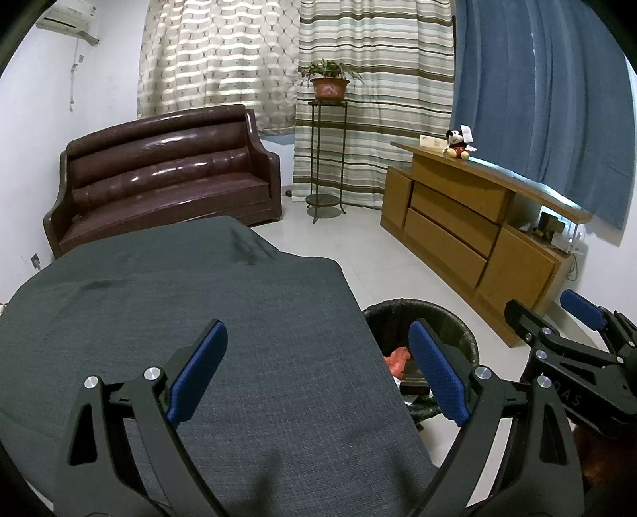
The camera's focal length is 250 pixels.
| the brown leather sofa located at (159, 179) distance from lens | 1.58 m |
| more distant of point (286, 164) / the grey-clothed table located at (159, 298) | Point (286, 164) |
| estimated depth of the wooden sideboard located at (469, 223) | 1.03 m |
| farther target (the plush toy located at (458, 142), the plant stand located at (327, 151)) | The plant stand |
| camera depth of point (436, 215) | 1.25 m |
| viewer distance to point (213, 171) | 1.81 m |
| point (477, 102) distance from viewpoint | 1.16 m |
